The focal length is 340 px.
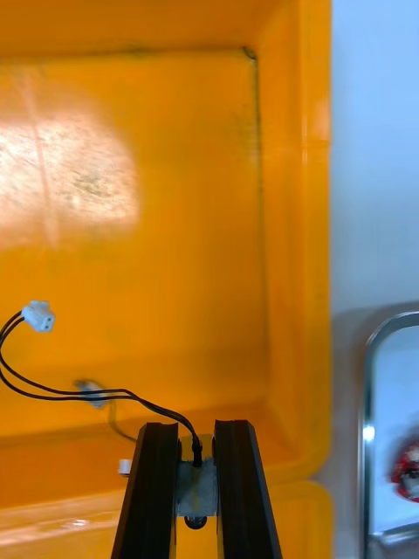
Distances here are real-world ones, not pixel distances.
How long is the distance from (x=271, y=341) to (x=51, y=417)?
7.30 inches

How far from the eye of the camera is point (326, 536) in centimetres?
23.9

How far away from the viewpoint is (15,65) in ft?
0.719

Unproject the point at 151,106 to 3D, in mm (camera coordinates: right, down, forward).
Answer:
(-34, -112, 233)

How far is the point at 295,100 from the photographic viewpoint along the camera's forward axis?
0.601 ft

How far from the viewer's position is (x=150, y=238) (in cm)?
25.1

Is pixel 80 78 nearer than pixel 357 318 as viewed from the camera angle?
Yes

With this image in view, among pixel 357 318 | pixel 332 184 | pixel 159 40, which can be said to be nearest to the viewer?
pixel 159 40

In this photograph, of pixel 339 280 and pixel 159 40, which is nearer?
pixel 159 40

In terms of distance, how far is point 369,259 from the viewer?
0.274m

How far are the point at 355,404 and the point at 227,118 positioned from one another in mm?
261

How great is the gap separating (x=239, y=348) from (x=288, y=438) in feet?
0.238

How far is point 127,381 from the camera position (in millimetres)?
271

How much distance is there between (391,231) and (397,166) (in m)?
0.050

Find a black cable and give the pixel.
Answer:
[83,393]

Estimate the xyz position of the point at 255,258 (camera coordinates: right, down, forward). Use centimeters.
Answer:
(4.1, -0.9, 26.2)

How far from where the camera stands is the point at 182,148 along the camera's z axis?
0.240m

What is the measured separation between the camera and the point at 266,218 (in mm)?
253

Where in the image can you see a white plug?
(37,316)
